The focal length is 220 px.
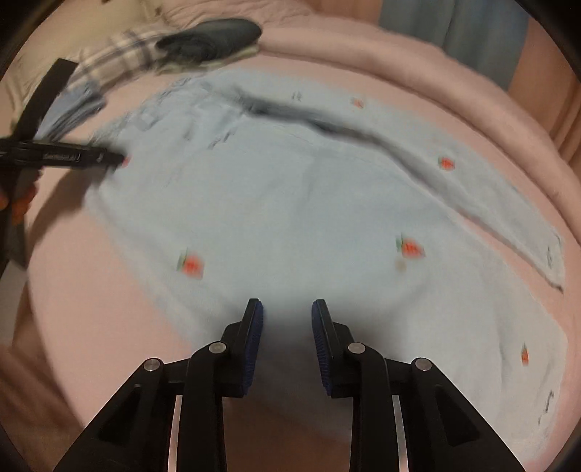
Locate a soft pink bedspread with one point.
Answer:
(80, 290)

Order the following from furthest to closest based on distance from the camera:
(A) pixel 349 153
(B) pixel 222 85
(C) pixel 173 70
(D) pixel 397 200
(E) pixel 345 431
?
(C) pixel 173 70, (B) pixel 222 85, (A) pixel 349 153, (D) pixel 397 200, (E) pixel 345 431

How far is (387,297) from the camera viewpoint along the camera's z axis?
0.115 meters

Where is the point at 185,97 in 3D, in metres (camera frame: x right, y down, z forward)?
(-0.168, -0.239, 0.272)

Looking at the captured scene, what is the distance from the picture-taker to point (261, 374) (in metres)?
0.099

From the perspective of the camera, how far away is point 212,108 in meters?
0.239

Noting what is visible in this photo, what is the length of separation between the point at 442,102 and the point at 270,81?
363 millimetres

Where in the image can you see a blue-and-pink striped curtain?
(472,32)

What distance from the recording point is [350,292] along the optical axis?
0.117 m

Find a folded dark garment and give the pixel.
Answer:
(214, 36)

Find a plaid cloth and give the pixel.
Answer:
(120,54)

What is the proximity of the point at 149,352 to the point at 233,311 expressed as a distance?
2.17 inches

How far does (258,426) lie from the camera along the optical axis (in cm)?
8.4

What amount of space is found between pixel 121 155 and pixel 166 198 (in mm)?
127

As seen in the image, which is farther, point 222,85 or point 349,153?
point 222,85

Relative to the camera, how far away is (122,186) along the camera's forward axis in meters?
0.162

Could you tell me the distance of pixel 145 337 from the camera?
9.9 centimetres

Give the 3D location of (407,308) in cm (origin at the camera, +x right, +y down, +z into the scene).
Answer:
(6.6, 3.4, 11.1)

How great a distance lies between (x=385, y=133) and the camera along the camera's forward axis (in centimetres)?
21.6

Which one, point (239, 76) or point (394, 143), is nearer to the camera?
point (394, 143)

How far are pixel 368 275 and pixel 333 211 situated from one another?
49mm
